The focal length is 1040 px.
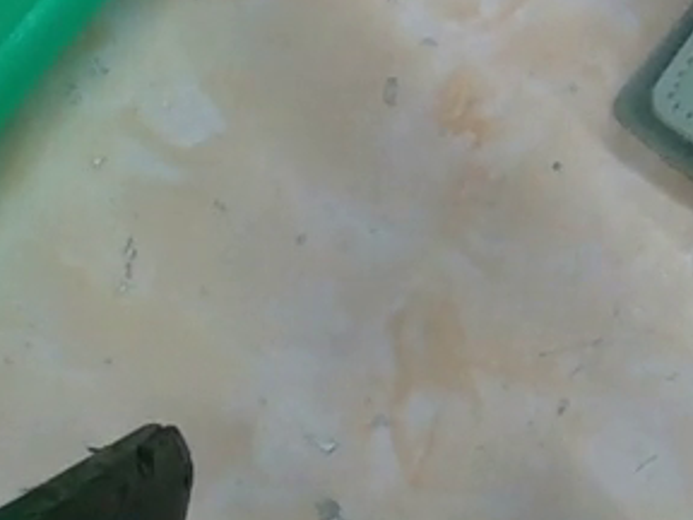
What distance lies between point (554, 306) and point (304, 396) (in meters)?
0.052

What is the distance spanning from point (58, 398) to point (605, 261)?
0.110 metres

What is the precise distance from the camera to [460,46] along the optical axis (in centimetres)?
21.4

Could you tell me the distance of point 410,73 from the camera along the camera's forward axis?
21.4cm

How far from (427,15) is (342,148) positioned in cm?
3.3

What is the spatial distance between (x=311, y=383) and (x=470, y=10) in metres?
0.083

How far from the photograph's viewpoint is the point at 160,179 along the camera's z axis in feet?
0.702

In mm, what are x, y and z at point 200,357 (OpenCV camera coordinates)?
(-28, 19, 207)

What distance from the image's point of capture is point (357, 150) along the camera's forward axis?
212 mm

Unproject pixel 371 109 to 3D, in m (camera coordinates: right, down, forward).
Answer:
(0.006, -0.030, 0.213)

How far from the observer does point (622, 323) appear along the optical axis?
0.661 feet

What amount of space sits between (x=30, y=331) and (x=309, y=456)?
0.195 feet

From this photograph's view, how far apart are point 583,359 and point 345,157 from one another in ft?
0.205

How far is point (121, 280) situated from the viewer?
0.693ft

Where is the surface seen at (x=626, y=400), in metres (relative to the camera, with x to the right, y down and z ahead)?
(0.055, 0.028, 0.199)

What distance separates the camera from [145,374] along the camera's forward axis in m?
0.208

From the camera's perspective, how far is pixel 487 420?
0.201m

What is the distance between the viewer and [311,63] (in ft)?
0.708
